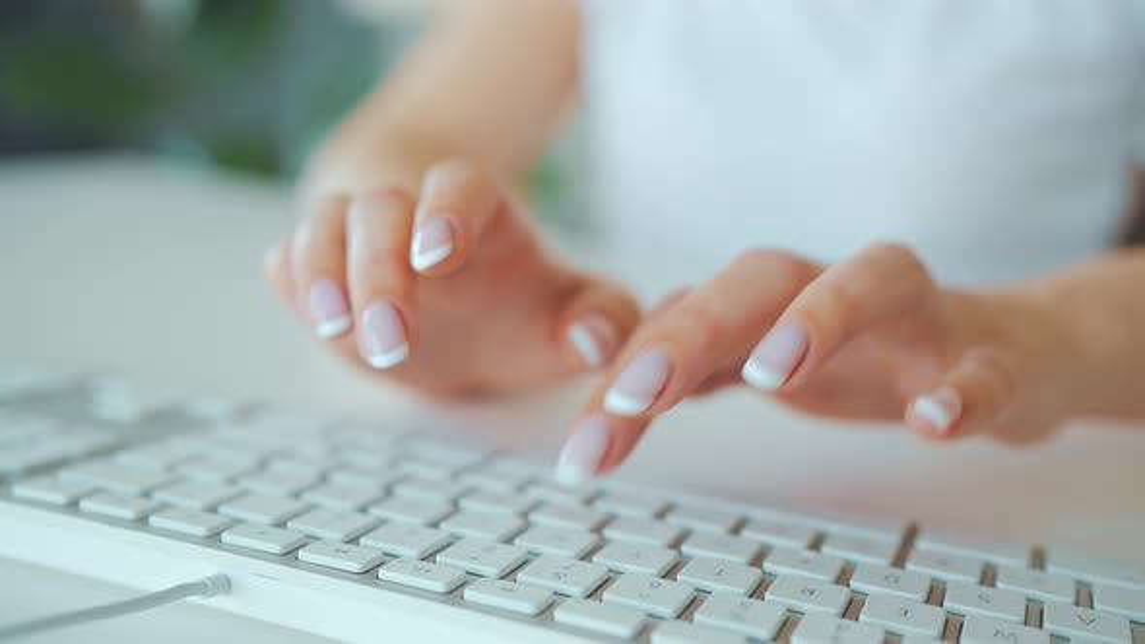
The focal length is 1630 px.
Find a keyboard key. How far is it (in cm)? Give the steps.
Position in the image: (975, 547)
Endpoints: (916, 538), (1029, 557)
Apparent size = √((1029 − 916)² + (557 − 538)²) = 115 px
Real size ≈ 2.2 cm
Depth = focal length × real size / apparent size = 1630 × 2.2 / 115 = 31.2 cm
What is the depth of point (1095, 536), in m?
0.35
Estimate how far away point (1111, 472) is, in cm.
38.7
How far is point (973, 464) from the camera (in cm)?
39.0
